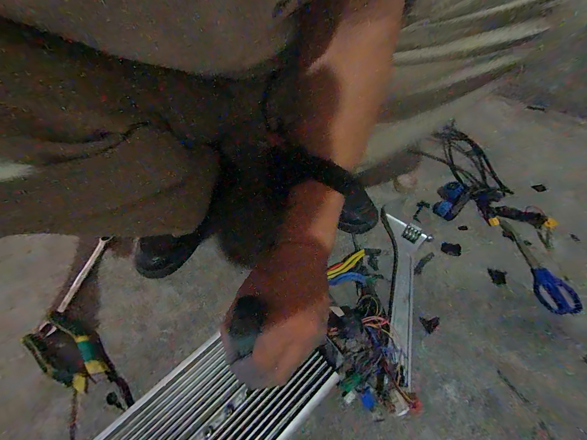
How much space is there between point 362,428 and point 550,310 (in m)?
0.355

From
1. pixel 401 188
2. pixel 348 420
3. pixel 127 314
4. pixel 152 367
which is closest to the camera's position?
pixel 348 420

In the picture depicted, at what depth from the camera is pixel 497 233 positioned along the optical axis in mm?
484

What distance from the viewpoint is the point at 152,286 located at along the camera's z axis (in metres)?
0.437

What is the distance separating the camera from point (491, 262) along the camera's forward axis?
458 mm

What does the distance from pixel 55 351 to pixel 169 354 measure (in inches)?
6.07

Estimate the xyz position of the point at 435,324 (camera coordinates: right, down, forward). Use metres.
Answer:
(0.220, 0.161, 0.396)

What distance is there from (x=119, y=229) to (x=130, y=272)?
0.285 ft

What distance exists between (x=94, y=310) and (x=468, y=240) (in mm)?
656

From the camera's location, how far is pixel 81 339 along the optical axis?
1.234 ft

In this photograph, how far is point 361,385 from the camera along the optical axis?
0.342m

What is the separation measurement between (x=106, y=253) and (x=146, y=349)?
0.632ft

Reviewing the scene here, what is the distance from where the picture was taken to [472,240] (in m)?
0.482

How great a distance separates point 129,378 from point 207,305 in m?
0.135

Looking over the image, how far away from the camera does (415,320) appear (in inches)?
15.77

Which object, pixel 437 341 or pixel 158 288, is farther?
pixel 158 288

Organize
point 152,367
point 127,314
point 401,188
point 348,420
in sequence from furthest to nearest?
1. point 401,188
2. point 127,314
3. point 152,367
4. point 348,420

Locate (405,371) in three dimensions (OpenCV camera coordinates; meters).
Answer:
(0.152, 0.206, 0.348)

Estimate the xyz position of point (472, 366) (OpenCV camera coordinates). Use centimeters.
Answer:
(25.6, 21.0, 36.8)

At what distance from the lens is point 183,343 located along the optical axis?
1.275 ft

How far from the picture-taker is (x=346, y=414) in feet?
1.093

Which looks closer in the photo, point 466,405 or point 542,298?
point 466,405

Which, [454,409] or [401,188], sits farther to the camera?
[401,188]
